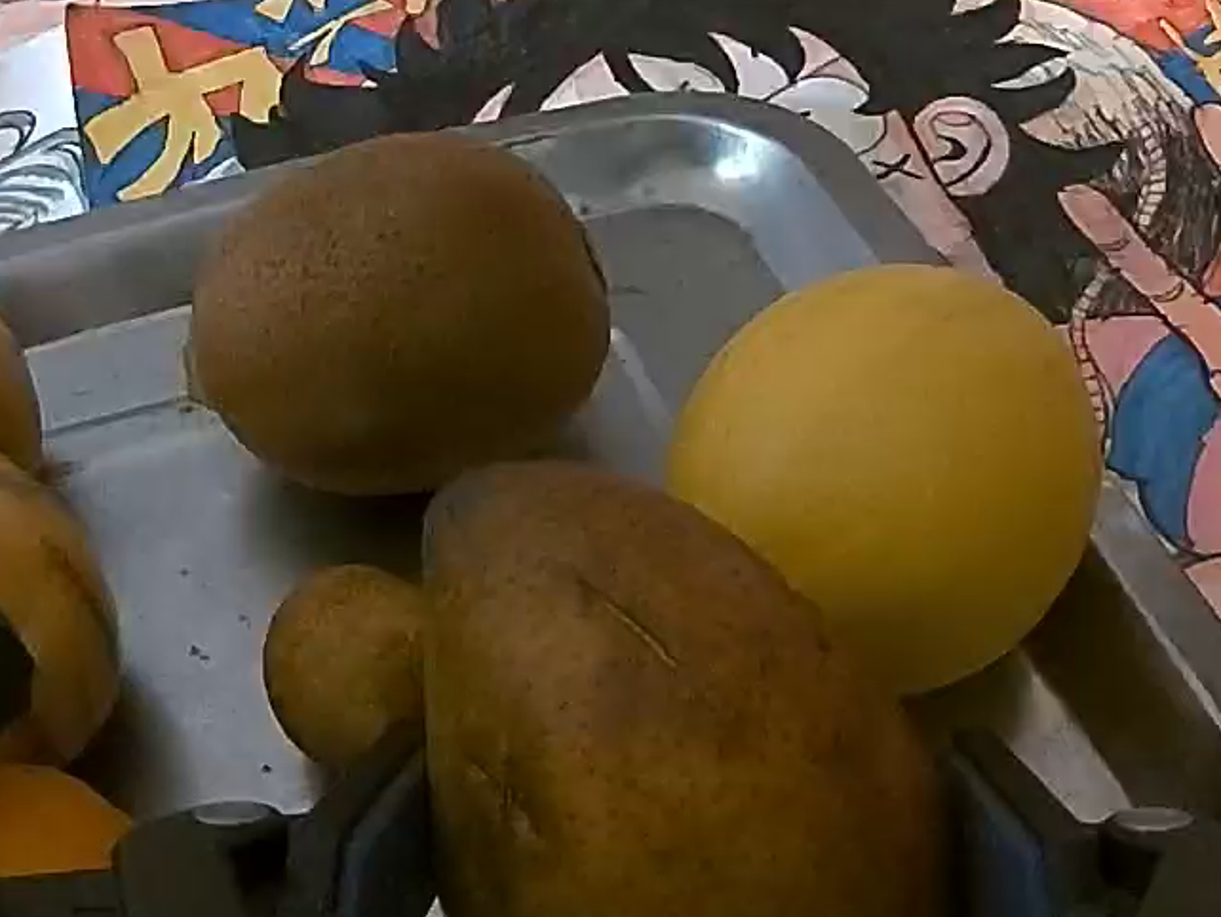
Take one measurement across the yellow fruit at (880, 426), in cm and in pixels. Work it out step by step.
Real size: about 5.2 cm
Edge pixels: (757, 318), (1061, 586)
Size in pixels = sqrt((1061 - 757)^2 + (586 - 318)^2) = 405 px
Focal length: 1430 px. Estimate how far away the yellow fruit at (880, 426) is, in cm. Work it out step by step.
Distance from the camera = focal length * real size / size in pixels = 1430 * 5.2 / 405 = 18.4 cm
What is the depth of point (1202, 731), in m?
0.18
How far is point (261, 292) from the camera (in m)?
0.21
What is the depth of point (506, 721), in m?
0.12
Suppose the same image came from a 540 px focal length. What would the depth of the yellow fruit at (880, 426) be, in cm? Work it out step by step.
Distance from the camera = focal length * real size / size in pixels = 540 * 5.2 / 405 = 6.9 cm
